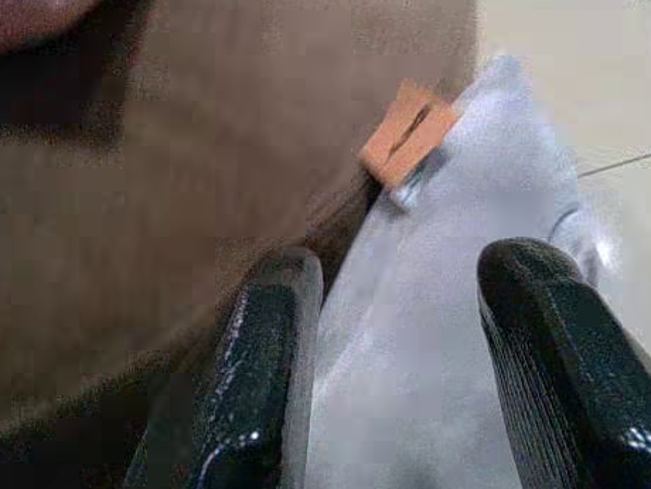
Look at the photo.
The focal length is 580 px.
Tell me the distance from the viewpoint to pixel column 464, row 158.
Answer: 26.4 centimeters.
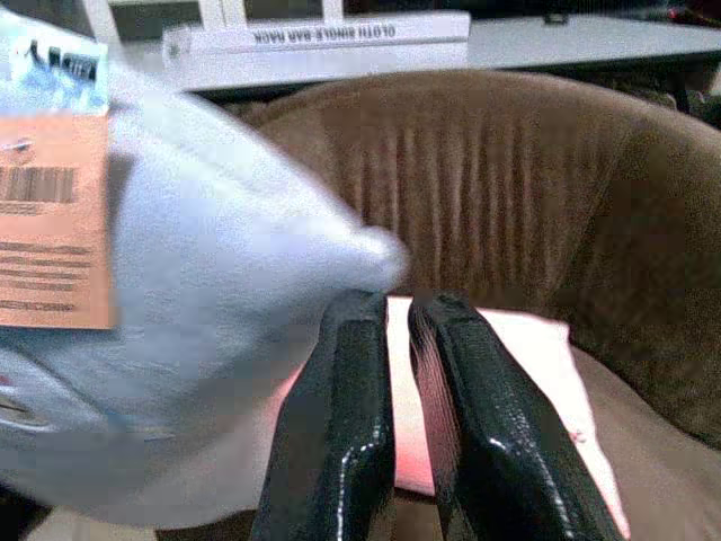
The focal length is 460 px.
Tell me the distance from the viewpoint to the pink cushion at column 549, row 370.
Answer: 48.2 centimeters.
